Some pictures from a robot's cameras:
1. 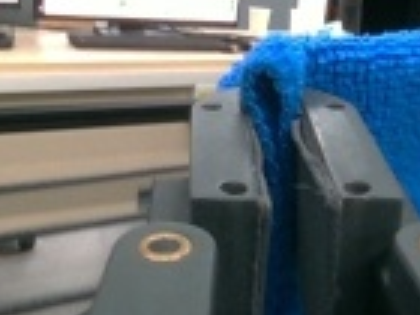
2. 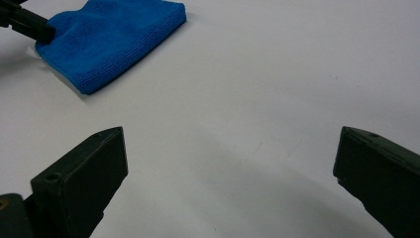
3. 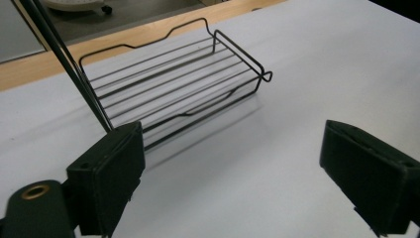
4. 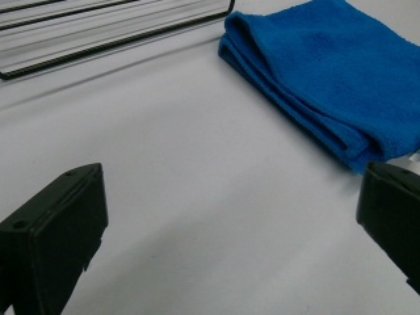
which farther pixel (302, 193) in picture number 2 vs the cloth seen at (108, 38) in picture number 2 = The cloth seen at (108, 38) in picture number 2.
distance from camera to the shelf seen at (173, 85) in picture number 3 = 31 cm.
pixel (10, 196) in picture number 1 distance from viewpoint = 149 cm.
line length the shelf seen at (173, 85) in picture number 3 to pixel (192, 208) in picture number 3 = 18 cm.
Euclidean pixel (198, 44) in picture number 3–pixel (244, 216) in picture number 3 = 28 cm.
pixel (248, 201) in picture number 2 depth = 12 cm.
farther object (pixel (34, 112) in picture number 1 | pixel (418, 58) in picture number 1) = Pixel (34, 112) in picture number 1.
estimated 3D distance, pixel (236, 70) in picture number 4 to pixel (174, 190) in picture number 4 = 12 cm.
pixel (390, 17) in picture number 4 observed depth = 31 cm.
